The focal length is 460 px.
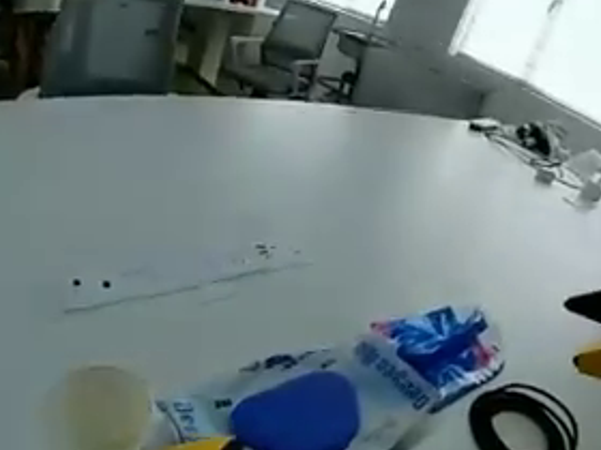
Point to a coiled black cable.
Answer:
(524,433)

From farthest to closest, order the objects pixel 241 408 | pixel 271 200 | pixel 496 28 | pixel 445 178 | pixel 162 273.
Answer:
pixel 496 28
pixel 445 178
pixel 271 200
pixel 162 273
pixel 241 408

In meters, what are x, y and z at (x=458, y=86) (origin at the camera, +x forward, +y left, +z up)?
(2.546, -0.918, 0.857)

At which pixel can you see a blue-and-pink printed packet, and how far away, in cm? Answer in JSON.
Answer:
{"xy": [436, 346], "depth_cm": 41.6}

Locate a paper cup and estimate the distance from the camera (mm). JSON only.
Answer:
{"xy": [99, 414], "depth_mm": 233}

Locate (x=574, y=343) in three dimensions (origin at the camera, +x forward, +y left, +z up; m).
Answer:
(0.501, -0.352, -0.160)

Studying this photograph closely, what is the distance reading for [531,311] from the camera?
1.818 ft

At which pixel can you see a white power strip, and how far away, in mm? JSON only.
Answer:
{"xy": [181, 281], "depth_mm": 466}

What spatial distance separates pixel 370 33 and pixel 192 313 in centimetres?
324.3

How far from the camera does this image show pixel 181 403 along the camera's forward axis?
313mm

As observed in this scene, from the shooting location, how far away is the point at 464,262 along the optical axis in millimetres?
635

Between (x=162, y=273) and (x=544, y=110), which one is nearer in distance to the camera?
(x=162, y=273)

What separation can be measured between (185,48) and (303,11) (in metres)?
1.777

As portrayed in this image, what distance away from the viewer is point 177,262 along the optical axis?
49.0cm

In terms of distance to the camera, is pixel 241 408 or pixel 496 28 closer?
pixel 241 408

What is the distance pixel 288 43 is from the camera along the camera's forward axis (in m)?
2.961

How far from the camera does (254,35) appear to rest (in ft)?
10.669

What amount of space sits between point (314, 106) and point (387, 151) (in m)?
0.279

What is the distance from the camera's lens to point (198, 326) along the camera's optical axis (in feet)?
1.366

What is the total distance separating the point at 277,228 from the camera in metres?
0.600

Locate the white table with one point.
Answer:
(16, 183)

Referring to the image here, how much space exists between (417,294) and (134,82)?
4.198 feet
